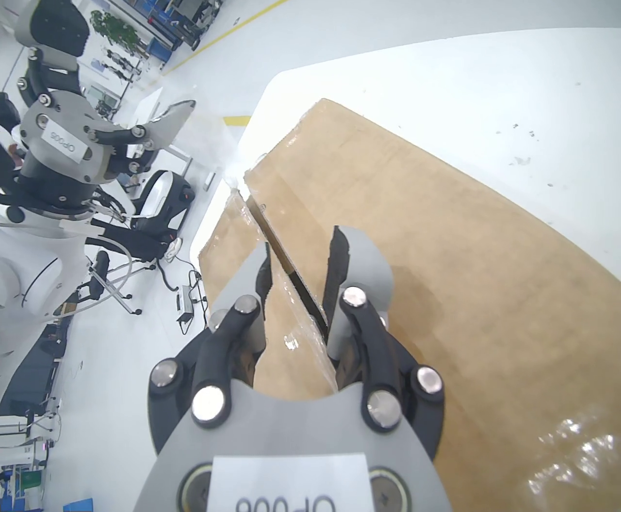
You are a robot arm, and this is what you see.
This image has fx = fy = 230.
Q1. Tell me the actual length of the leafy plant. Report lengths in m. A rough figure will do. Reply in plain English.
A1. At full length, the leafy plant measures close to 1.1 meters.

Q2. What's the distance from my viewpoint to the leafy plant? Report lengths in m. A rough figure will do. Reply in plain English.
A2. The depth of the leafy plant is 4.5 meters.

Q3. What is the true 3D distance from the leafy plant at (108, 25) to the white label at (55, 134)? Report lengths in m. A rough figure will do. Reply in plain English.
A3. Between the leafy plant at (108, 25) and the white label at (55, 134), the distance is 7.5 meters.

